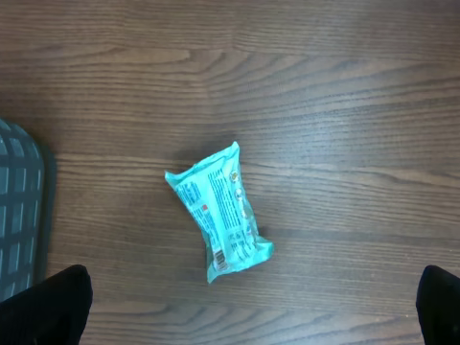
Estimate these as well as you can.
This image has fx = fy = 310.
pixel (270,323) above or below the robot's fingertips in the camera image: below
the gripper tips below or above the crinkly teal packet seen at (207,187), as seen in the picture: below
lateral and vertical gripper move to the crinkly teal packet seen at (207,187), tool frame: left 4.2 cm, down 7.9 cm
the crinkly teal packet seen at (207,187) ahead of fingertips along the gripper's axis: 20.7 cm
